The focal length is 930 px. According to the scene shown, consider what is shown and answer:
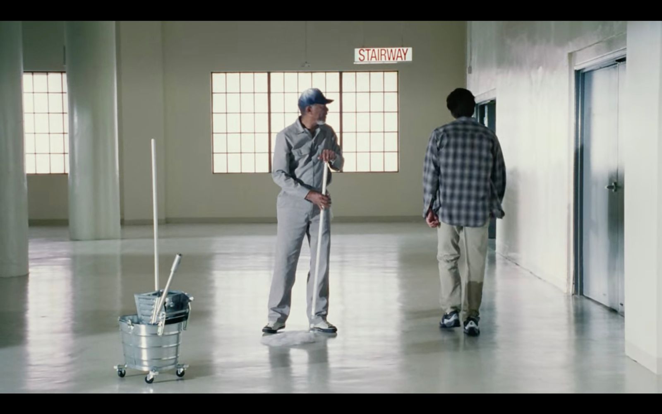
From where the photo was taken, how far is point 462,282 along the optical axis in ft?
28.2

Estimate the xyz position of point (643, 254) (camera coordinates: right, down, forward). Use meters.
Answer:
(1.66, 0.25, 4.96)

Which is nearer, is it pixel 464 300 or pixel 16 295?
pixel 464 300

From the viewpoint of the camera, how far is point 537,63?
346 inches

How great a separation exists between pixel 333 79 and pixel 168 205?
3648 mm

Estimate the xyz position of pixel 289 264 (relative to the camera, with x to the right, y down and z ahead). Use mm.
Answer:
(-267, 368, 5977)

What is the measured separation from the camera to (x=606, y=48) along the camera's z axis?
6.66 meters

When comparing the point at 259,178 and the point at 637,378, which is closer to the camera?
the point at 637,378

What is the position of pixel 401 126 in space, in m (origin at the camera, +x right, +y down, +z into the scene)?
(1.23, -1.41, 16.27)

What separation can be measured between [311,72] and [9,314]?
32.7 ft

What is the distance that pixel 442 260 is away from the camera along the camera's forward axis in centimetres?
610

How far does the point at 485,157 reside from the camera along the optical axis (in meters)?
5.89

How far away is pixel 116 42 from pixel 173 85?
121 centimetres

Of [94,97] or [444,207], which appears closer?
[444,207]

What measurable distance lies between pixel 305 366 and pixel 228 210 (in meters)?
11.4

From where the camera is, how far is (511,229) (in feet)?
32.8

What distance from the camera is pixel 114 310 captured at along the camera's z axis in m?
7.15

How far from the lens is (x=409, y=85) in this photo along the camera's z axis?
16.2 meters

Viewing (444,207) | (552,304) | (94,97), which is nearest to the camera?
(444,207)

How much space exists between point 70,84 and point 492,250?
630 centimetres

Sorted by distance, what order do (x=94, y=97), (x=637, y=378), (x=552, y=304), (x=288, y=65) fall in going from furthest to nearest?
(x=288, y=65) → (x=94, y=97) → (x=552, y=304) → (x=637, y=378)

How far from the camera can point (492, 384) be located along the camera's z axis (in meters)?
4.65

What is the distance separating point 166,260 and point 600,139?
5346mm
